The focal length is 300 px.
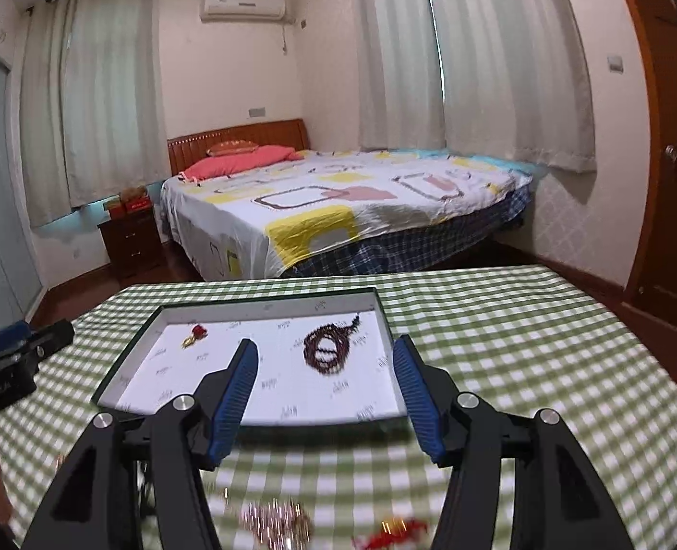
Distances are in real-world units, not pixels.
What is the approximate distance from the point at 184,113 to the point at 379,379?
269.6 cm

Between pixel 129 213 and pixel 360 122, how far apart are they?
1894 millimetres

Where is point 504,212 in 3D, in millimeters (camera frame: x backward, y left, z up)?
(-1196, -778, 287)

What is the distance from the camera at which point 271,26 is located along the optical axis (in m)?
2.17

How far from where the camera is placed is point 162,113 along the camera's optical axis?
1.82 m

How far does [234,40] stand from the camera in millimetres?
2024

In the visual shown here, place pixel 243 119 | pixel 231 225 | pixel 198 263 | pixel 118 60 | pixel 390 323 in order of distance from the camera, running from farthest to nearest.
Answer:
pixel 243 119 > pixel 118 60 > pixel 198 263 > pixel 231 225 > pixel 390 323

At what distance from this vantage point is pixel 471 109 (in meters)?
1.36

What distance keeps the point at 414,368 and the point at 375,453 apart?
170 mm

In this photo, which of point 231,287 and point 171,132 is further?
point 171,132

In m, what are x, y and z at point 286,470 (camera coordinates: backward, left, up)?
(-0.205, 0.042, -0.165)

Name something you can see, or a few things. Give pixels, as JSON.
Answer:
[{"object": "rose-gold chain", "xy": [280, 527]}, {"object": "bead string", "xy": [328, 353]}]

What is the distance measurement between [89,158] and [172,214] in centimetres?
98.0

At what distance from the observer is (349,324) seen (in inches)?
15.24

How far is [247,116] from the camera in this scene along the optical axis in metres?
2.43

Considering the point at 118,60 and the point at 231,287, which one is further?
the point at 118,60

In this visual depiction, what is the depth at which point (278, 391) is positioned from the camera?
0.948 feet

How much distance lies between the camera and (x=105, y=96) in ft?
4.79
